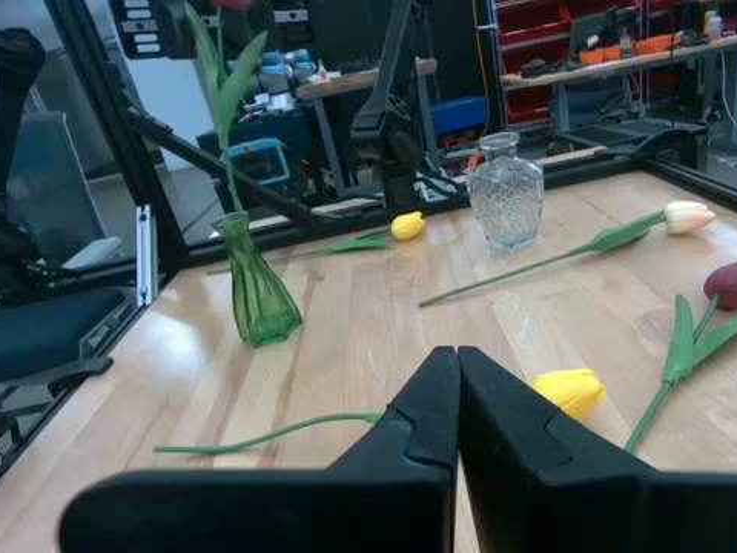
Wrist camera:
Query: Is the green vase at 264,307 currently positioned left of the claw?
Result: Yep
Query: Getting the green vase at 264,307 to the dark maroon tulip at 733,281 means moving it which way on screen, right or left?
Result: right
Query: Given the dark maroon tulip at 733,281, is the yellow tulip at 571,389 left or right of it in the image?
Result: left
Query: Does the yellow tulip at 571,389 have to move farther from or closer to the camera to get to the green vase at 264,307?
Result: farther
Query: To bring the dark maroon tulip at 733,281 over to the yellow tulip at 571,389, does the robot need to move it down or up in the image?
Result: down
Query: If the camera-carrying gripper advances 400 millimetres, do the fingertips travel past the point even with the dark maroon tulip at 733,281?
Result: Yep
